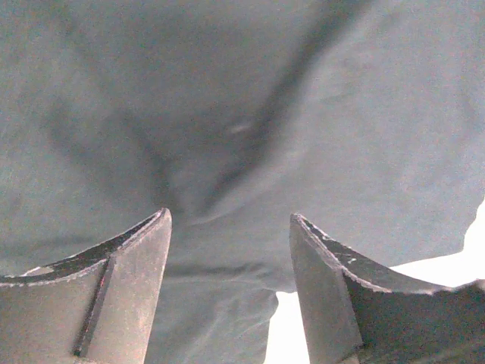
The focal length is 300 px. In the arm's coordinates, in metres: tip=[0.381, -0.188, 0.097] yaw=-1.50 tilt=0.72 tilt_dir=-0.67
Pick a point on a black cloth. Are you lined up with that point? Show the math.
Black cloth: pixel (238, 115)
Spot straight below the gripper: (179, 174)
Error right in the image ≈ 0.046 m
Error up in the image ≈ 0.039 m
Image right, in the arm's axes = (cos(yaw), sin(yaw)) = (cos(-1.50), sin(-1.50)) = (0.071, -0.997)
Image up, in the arm's axes = (-sin(yaw), cos(yaw)) = (0.997, 0.071)
Move = error right * image right + error up * image up = 0.046 * (0.071, -0.997) + 0.039 * (0.997, 0.071) = (0.042, -0.043) m
Goal = tip + move = (0.381, -0.188) + (0.042, -0.043) = (0.423, -0.231) m
Length of the move = sqrt(0.042^2 + (-0.043)^2) = 0.060 m
Lined up (within 0.02 m)? 0.060 >= 0.02, so no
